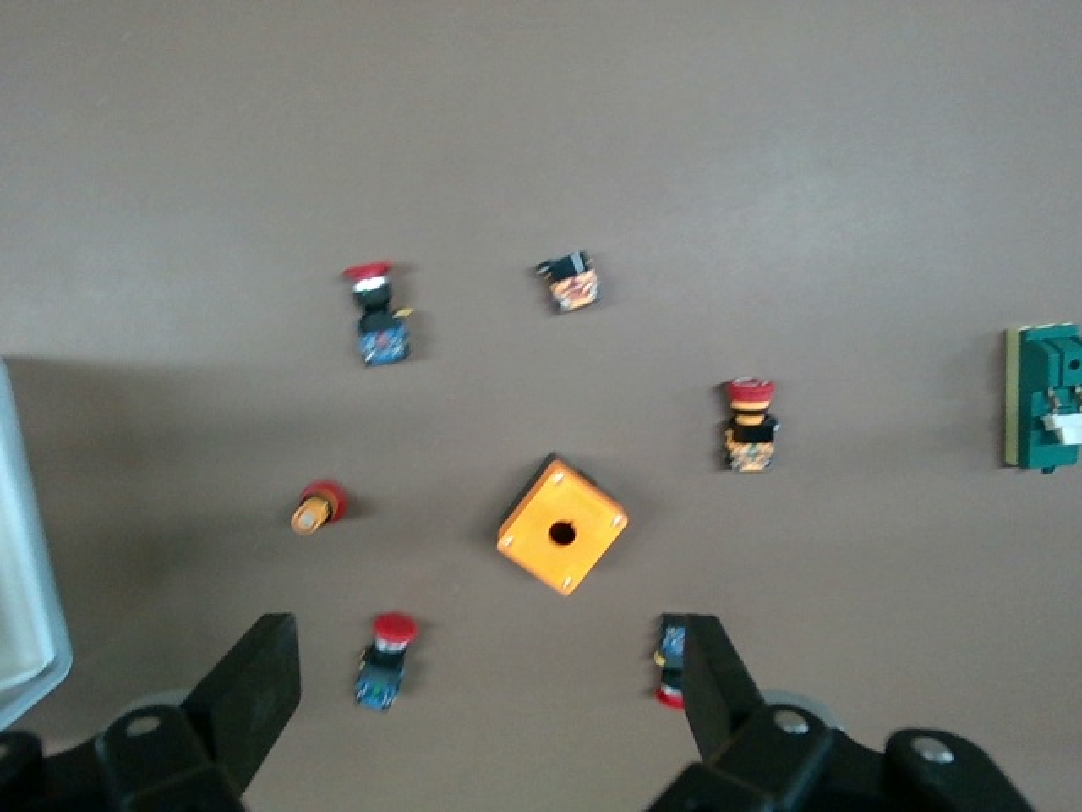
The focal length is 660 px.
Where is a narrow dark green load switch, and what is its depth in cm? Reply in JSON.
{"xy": [1042, 422], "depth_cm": 54.1}
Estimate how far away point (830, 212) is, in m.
0.534
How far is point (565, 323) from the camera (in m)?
0.542
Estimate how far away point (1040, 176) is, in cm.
53.5
